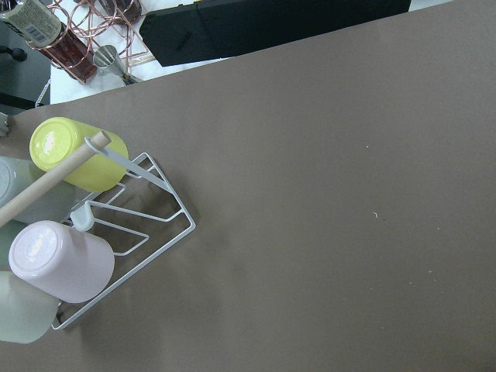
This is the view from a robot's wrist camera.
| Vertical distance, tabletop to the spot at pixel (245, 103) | 0.00 m |
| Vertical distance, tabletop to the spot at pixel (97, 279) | 0.10 m |
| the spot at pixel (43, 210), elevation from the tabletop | 0.11 m |
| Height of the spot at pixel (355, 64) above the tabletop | 0.00 m |
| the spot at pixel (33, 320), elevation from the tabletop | 0.11 m |
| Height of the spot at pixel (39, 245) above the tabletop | 0.16 m |
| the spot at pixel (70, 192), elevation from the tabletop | 0.08 m |
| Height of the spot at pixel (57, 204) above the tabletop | 0.10 m |
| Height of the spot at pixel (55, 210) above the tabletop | 0.10 m |
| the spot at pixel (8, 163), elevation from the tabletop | 0.16 m |
